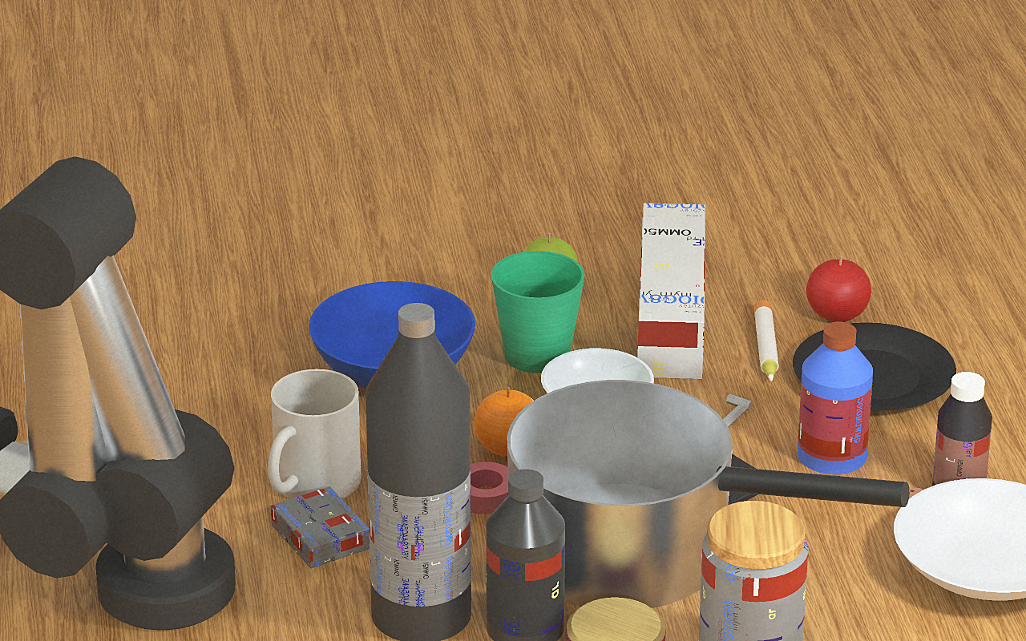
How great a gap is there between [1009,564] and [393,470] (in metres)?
0.582

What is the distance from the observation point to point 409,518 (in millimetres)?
2812

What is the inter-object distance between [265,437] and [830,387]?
0.539m

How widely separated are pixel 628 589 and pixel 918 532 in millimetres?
282

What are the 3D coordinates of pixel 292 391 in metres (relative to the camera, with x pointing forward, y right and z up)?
(3.078, -0.204, -0.066)

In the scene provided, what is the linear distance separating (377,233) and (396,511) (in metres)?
0.712

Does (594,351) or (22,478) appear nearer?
(22,478)

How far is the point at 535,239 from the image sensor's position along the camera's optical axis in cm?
346.8

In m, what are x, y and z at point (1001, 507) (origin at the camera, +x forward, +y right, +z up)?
(3.023, 0.445, -0.170)

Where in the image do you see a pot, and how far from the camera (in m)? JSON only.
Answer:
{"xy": [643, 465], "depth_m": 3.066}

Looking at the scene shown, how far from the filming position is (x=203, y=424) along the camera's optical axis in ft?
9.486

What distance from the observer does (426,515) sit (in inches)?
110.65

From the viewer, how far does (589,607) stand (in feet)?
9.408

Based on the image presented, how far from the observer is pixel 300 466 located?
3.040 metres

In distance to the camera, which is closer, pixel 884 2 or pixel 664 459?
pixel 664 459

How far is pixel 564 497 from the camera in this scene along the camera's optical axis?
287.0 cm

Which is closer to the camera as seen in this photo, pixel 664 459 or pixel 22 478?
pixel 22 478

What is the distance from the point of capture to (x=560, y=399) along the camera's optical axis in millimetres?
3017
